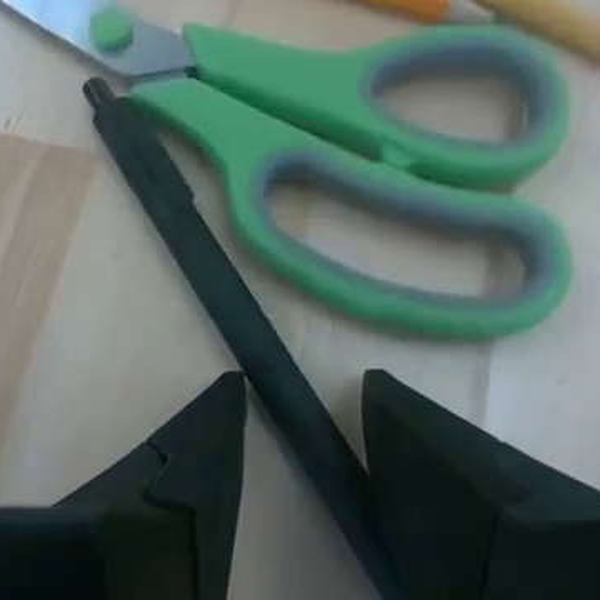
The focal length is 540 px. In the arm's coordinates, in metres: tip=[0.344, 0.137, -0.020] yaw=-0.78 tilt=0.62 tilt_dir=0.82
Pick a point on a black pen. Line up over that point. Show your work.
Black pen: at (219, 284)
Where the gripper would land: (303, 395)
Gap right in the picture ≈ -0.016 m
Gap up in the picture ≈ 0.021 m
Picture right, in the arm's axes = (cos(yaw), sin(yaw)) = (cos(-0.78), sin(-0.78)) = (0.711, -0.703)
Picture up, in the arm's axes = (-sin(yaw), cos(yaw)) = (0.703, 0.711)
Move = gap right × picture right + gap up × picture up = -0.016 × (0.711, -0.703) + 0.021 × (0.703, 0.711) = (0.003, 0.026) m
New position = tip + move = (0.344, 0.137) + (0.003, 0.026) = (0.347, 0.163) m
Length of the move = √(0.003² + 0.026²) = 0.026 m
Lined up to begin with (within 0.02 m)? 0.026 ≥ 0.02, so no
